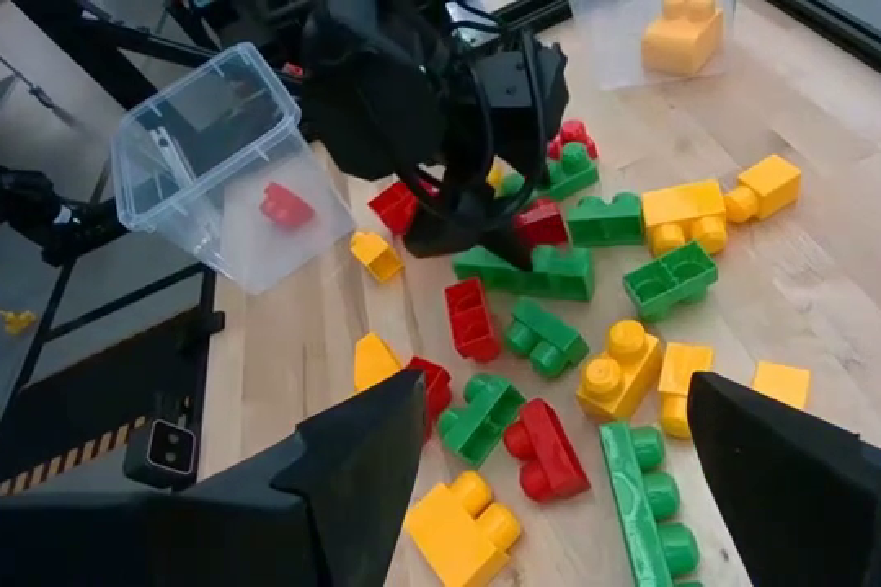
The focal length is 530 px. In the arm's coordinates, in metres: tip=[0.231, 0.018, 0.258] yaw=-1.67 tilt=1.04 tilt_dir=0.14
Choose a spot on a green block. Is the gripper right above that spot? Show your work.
Green block: at (661, 543)
Where the gripper would land: (690, 573)
Offset right in the image ~ -0.012 m
Offset up in the image ~ 0.014 m
Image right, in the arm's axes = (cos(yaw), sin(yaw)) = (cos(-1.67), sin(-1.67)) = (-0.099, -0.995)
Image up, in the arm's axes = (-sin(yaw), cos(yaw)) = (0.995, -0.099)
Move = offset right * image right + offset up * image up = -0.012 * (-0.099, -0.995) + 0.014 * (0.995, -0.099) = (0.015, 0.011) m
Target = tip + move = (0.231, 0.018) + (0.015, 0.011) = (0.246, 0.029) m
Distance to move = sqrt(0.015**2 + 0.011**2) = 0.019 m
Lined up (within 0.02 m)? 0.019 < 0.02, so yes
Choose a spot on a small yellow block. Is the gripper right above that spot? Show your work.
Small yellow block: at (374, 253)
Where the gripper would land: (690, 573)
Offset right in the image ~ -0.243 m
Offset up in the image ~ 0.287 m
Image right, in the arm's axes = (cos(yaw), sin(yaw)) = (cos(-1.67), sin(-1.67)) = (-0.099, -0.995)
Image up, in the arm's axes = (-sin(yaw), cos(yaw)) = (0.995, -0.099)
Move = offset right * image right + offset up * image up = -0.243 * (-0.099, -0.995) + 0.287 * (0.995, -0.099) = (0.310, 0.213) m
Target = tip + move = (0.231, 0.018) + (0.310, 0.213) = (0.541, 0.231) m
Distance to move = sqrt(0.310**2 + 0.213**2) = 0.376 m
Lined up (within 0.02 m)? 0.376 >= 0.02, so no
